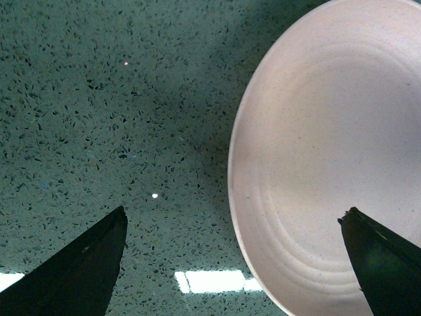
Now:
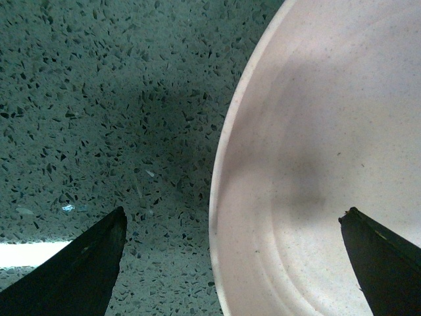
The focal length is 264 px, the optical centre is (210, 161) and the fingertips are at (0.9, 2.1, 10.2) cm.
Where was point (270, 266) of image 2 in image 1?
[256, 210]
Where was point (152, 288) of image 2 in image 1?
[173, 225]
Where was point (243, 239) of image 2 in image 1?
[240, 188]
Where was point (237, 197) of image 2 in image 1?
[240, 160]
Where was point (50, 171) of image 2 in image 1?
[114, 129]
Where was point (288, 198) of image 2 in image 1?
[268, 164]
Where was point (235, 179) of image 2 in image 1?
[239, 143]
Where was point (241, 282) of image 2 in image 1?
[241, 219]
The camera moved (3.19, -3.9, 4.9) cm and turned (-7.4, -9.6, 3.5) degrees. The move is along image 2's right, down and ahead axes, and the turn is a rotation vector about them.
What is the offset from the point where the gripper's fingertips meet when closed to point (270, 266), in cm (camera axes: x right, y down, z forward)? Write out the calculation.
Match in image 1: (256, 210)
Lens distortion: small
Corrected for the turn = (256, 210) rotated by (7.4, 9.6, -3.5) degrees = (304, 172)
Disparity in y = 172 - 266 = -94 px
Pixels from centre = 172 - 161 = 11 px
Depth = (focal length * move down - pixels from centre * move ahead) / disparity = (264 * (-3.9) - 11 * 4.9) / (-94) = (-1029.6 - 53.9) / (-94) = -1083.5 / (-94) = 11.5 cm
Right of the camera = (x - centre x) * depth / focal length = (270 - 210) * 11.5 / 264 = 2.6 cm
Down from the camera = (y - centre y) * depth / focal length = (266 - 161) * 11.5 / 264 = 4.6 cm
Offset = (right, down, depth) - fingertips = (2.6, 4.6, 11.5) - (0.9, 2.1, 10.2) = (1.7, 2.5, 1.3) cm
Would closing now pinch that exact spot? no
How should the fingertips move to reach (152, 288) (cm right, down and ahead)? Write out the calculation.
Match in image 1: (173, 225)
Lens distortion: small
Corrected for the turn = (173, 225) rotated by (7.4, 9.6, -3.5) degrees = (221, 190)
Disparity in y = 190 - 288 = -98 px
Pixels from centre = 190 - 161 = 29 px
Depth = (focal length * move down - pixels from centre * move ahead) / disparity = (264 * (-3.9) - 29 * 4.9) / (-98) = (-1029.6 - 142.1) / (-98) = -1171.7 / (-98) = 12.0 cm
Right of the camera = (x - centre x) * depth / focal length = (152 - 210) * 12.0 / 264 = -2.6 cm
Down from the camera = (y - centre y) * depth / focal length = (288 - 161) * 12.0 / 264 = 5.8 cm
Offset = (right, down, depth) - fingertips = (-2.6, 5.8, 12.0) - (0.9, 2.1, 10.2) = (-3.5, 3.7, 1.8) cm
Would closing now pinch that exact spot? no
